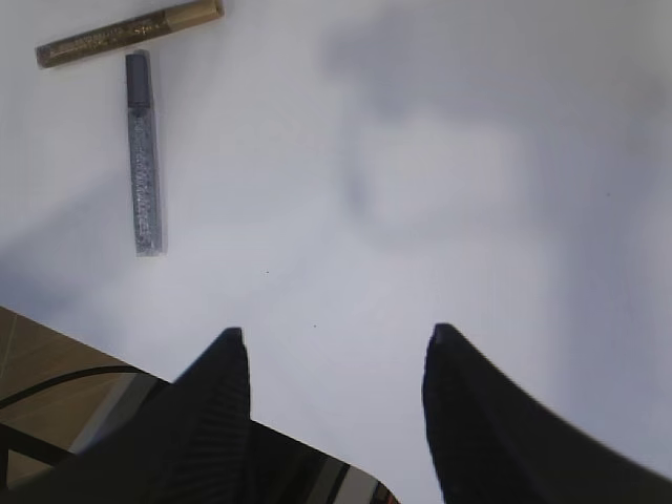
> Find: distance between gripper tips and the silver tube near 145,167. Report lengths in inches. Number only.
10.3
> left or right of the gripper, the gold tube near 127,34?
left
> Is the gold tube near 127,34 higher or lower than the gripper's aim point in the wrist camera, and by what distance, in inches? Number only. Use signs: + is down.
-2.0
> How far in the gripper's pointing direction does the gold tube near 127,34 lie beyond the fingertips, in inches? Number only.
10.1
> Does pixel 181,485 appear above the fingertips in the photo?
no
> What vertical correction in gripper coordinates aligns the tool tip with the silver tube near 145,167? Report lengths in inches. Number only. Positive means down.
1.1
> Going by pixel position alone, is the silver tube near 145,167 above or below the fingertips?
above
